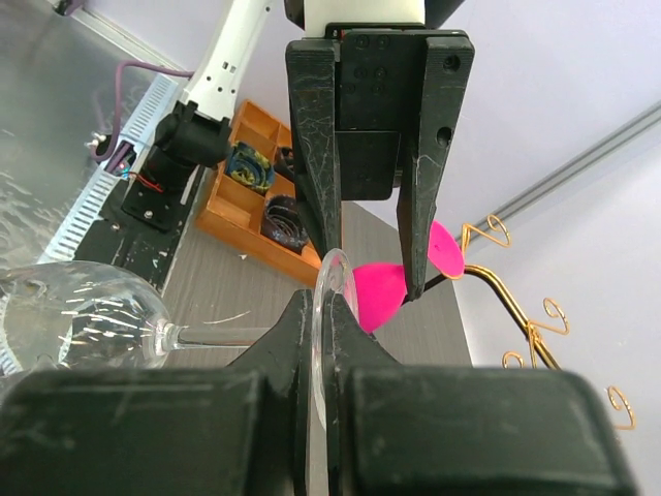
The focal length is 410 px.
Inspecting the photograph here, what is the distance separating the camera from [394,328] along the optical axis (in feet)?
2.64

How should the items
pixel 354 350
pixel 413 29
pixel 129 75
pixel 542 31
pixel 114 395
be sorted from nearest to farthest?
pixel 114 395
pixel 354 350
pixel 413 29
pixel 129 75
pixel 542 31

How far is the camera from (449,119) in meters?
0.20

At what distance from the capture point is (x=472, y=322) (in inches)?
39.50

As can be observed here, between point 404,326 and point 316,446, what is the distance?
35.1cm

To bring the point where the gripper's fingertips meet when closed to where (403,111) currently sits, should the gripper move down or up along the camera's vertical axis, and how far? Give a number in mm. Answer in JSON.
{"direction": "up", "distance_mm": 92}

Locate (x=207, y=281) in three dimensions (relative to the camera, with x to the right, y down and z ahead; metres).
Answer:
(-0.168, 0.041, 0.578)

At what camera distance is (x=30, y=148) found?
1.672 ft

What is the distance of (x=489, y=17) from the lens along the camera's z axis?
28.63 inches

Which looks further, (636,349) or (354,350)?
(636,349)

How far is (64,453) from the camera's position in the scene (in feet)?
0.10

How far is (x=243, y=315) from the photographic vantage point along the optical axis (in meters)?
0.59

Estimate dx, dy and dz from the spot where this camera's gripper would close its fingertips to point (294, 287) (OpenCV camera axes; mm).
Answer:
(-49, 41, 539)

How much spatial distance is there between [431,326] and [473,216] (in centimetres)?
35.5

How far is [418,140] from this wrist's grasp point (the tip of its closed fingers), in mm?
100

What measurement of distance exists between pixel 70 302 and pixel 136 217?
1.384ft

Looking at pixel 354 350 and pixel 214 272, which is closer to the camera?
pixel 354 350

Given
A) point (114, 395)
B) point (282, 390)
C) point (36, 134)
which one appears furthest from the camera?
point (36, 134)

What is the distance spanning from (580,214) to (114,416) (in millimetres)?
1055

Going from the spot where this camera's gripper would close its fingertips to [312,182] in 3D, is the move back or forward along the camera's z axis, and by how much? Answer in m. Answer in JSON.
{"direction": "forward", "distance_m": 0.051}

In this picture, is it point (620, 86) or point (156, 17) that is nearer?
point (156, 17)

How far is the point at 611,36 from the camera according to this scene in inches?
29.59

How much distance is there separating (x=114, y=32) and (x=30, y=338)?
764 millimetres

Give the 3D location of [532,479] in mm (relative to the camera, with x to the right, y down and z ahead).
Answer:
(15, 16, 29)

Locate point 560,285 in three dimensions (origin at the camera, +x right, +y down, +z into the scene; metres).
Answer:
(0.508, 0.071, 0.869)

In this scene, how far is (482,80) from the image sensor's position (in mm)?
811

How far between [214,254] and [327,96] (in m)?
0.46
